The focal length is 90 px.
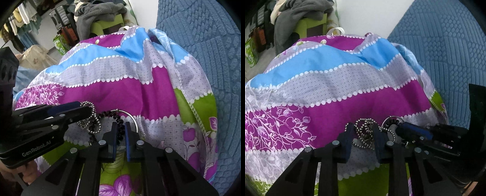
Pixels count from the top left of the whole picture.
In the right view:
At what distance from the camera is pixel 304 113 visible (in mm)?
105

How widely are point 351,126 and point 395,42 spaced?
0.23m

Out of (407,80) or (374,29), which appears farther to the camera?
(374,29)

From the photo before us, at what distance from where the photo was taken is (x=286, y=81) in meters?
0.11

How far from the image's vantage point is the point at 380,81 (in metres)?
0.17

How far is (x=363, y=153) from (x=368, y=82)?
0.11 meters

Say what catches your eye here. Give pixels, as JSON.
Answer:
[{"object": "silver bead chain", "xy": [365, 129]}, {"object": "blue textured bed cover", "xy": [448, 52]}, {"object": "silver ring", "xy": [389, 119]}]

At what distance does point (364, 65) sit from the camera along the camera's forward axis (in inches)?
6.57

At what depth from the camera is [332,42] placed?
0.588 feet

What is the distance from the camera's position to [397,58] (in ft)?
0.53

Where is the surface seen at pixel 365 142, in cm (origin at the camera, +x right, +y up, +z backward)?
(0.3, -5.6, -11.7)

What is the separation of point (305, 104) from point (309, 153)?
7.6 cm

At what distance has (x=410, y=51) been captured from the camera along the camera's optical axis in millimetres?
157

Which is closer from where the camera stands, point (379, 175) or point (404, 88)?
point (379, 175)

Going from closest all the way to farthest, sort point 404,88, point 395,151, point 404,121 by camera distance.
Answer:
1. point 395,151
2. point 404,121
3. point 404,88

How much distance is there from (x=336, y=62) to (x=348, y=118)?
0.10 meters

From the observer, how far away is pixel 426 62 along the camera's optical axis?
0.549ft

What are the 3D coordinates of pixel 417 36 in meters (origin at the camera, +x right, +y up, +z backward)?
(0.129, 0.153, -0.151)
